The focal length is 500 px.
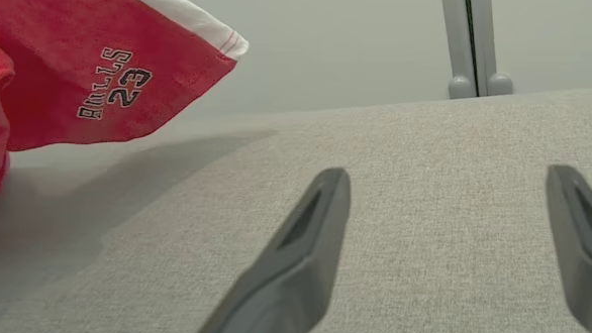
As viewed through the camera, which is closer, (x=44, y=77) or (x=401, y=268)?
(x=401, y=268)

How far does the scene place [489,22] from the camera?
2.386ft

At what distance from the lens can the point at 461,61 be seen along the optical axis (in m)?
0.783

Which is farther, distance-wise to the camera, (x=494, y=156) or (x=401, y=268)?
(x=494, y=156)

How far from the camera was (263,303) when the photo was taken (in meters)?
0.081

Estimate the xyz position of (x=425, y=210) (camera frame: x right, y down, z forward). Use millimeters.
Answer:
(82, 29, 313)

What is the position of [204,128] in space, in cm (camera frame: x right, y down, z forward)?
(-8.7, -3.8, 54.2)

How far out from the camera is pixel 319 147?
43.0 cm

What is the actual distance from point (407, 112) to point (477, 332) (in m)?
0.266

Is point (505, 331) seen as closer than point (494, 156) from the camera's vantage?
Yes

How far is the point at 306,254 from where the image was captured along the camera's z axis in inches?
3.51

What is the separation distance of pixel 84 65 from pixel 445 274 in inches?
11.16

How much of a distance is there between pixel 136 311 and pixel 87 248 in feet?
0.308

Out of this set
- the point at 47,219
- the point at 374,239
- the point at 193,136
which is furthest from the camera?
the point at 193,136

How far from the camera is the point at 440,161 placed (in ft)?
1.165

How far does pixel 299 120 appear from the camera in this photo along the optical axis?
50.8cm

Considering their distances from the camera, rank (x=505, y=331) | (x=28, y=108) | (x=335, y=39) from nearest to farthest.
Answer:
(x=505, y=331)
(x=28, y=108)
(x=335, y=39)

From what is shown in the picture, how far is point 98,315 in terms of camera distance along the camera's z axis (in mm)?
330

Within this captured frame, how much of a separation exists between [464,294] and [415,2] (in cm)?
61.0

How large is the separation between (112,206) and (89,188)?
55mm

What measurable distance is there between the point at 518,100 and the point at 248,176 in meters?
0.241

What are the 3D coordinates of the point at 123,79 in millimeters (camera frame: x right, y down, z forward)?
(-122, -65, 409)

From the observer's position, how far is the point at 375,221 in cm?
31.8
